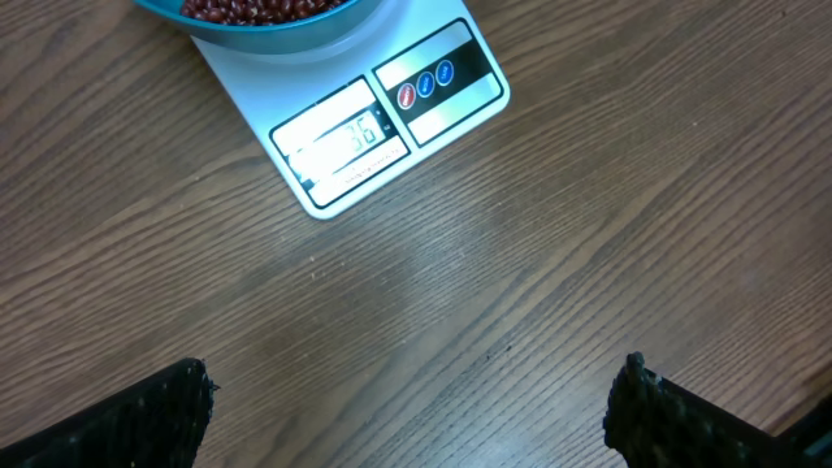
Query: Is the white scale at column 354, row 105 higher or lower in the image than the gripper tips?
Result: Higher.
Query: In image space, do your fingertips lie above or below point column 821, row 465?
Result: Above.
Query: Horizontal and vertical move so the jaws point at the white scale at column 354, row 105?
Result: Left 3.8 cm; up 3.0 cm.
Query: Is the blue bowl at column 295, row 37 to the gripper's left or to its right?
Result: Left.
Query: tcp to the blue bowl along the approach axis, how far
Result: 15.1 cm.
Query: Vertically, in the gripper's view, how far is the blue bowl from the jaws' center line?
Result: Up 6.9 cm.
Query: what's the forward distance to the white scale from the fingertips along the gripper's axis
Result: 19.5 cm.
